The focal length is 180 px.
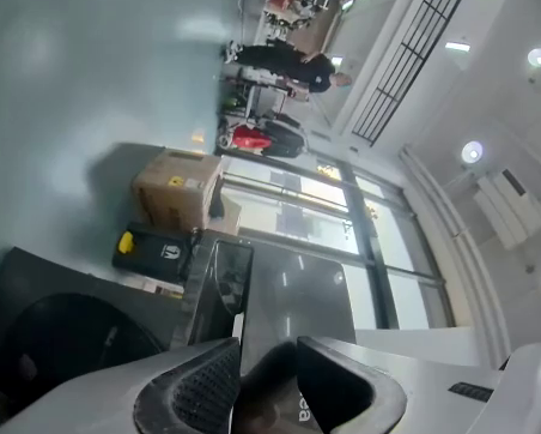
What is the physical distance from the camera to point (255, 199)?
2403 mm

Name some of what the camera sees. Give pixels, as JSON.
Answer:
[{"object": "round door", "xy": [56, 351]}, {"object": "glossy panel", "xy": [296, 284]}]

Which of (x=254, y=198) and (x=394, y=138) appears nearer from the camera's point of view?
(x=254, y=198)

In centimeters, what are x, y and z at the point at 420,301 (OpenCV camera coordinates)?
(239.6, 123.6, 220.1)

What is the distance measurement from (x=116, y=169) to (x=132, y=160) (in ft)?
0.469

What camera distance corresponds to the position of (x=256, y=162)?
301.3cm

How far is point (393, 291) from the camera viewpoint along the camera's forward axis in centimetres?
213.4

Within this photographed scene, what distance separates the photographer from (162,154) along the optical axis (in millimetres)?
1176

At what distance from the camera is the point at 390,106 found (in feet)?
12.713

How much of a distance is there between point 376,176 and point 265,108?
3147 mm

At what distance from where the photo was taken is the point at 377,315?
177.6cm

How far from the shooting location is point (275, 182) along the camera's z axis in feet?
9.089

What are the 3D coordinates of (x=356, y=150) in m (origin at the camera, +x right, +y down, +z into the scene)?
(1.915, -1.537, 3.889)

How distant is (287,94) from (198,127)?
2.399m

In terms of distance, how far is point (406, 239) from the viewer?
308.2cm

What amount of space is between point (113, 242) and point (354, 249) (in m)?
2.603

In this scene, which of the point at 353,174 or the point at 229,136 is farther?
the point at 353,174

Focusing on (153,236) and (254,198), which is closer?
(153,236)
